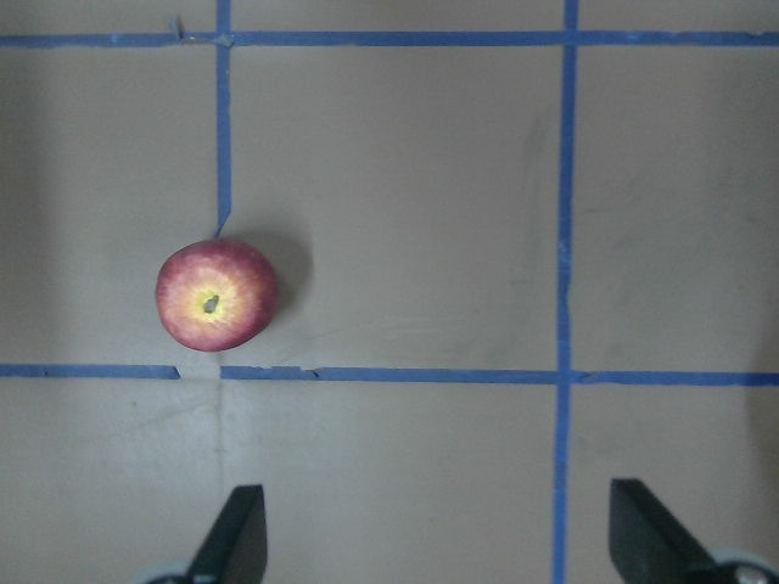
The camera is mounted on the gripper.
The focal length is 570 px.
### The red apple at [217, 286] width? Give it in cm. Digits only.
7.5

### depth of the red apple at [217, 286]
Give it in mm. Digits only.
357

